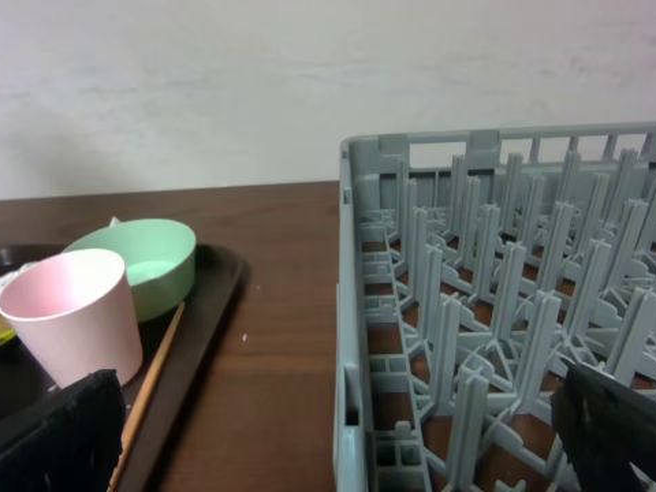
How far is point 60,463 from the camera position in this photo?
80 mm

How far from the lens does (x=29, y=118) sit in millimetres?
584

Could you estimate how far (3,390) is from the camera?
319 mm

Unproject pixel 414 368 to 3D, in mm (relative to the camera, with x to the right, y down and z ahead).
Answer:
(63, 88, 318)

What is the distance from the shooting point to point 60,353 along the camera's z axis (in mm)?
270

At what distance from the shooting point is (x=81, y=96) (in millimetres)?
570

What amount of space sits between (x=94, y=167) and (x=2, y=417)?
40.5 cm

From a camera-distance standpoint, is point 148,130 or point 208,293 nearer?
point 208,293

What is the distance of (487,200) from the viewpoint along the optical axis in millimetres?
463

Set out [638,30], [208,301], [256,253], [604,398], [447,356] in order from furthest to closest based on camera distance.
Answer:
[638,30] → [256,253] → [208,301] → [447,356] → [604,398]

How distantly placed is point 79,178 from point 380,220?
0.440 m

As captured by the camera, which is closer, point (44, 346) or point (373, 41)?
point (44, 346)

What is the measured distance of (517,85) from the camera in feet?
1.830

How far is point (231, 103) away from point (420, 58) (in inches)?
9.62

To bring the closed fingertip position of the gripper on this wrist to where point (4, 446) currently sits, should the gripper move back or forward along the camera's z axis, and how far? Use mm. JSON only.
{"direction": "back", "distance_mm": 29}

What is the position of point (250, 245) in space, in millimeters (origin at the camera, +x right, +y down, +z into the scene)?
(-83, -1, 481)

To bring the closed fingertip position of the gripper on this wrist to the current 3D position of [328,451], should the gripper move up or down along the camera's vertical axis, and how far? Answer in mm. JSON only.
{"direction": "down", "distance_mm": 88}

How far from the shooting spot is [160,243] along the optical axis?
0.435m

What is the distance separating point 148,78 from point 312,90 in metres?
0.207

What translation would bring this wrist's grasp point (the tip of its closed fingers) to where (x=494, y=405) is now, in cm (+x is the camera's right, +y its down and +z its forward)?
(9.8, 6.1, 16.8)

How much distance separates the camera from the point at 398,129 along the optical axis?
23.09 inches

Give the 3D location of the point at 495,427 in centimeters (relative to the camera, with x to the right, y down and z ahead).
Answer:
(9.6, 10.4, 25.2)

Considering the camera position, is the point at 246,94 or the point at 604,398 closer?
the point at 604,398

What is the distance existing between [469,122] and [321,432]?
1.497 ft

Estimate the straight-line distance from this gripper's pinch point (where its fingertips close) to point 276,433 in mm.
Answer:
202

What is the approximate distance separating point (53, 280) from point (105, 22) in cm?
37.2

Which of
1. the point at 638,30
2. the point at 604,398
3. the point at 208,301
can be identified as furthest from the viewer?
the point at 638,30
